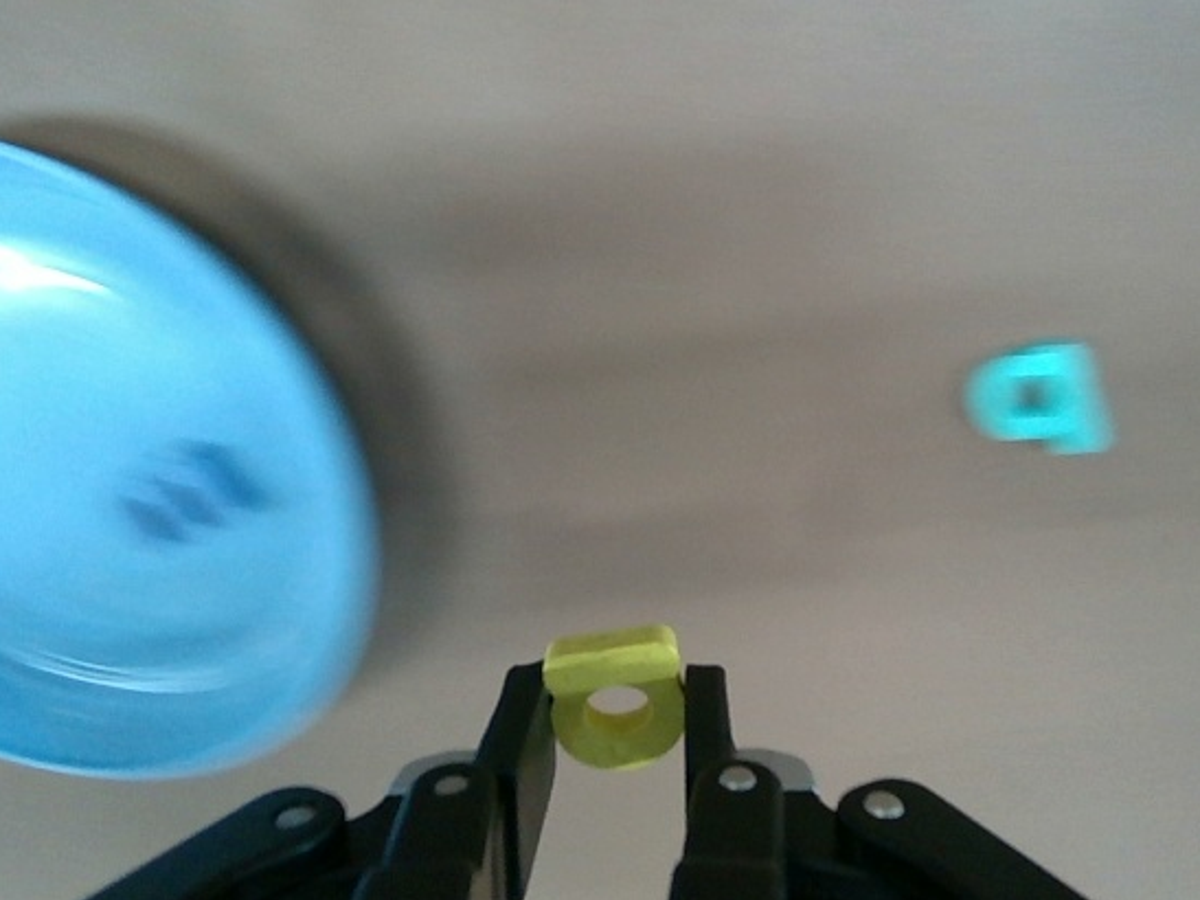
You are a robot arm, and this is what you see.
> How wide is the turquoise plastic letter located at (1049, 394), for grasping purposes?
3.5 cm
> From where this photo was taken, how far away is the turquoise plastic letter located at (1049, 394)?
21.7 cm
